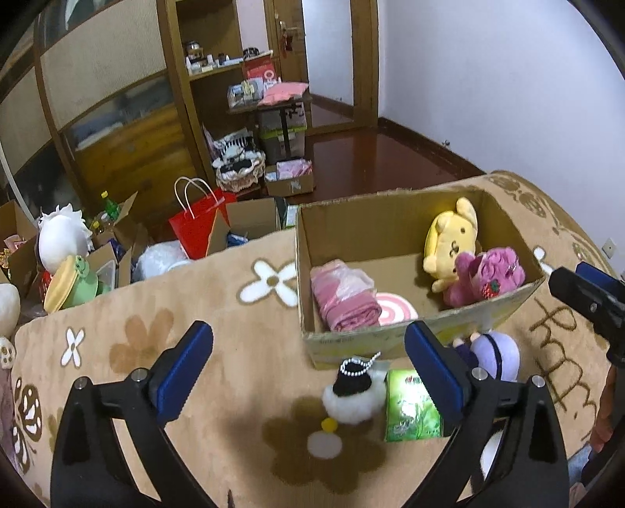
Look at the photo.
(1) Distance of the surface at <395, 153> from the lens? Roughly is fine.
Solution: 1.6 meters
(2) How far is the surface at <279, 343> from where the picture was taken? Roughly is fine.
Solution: 0.3 meters
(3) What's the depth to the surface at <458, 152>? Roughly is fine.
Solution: 1.3 meters
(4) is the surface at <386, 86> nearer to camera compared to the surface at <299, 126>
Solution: No
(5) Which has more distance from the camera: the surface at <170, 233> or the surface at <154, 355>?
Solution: The surface at <170, 233>
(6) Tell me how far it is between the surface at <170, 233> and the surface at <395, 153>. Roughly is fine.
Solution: 1.6 meters
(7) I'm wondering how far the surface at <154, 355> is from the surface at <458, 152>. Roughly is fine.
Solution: 1.8 meters
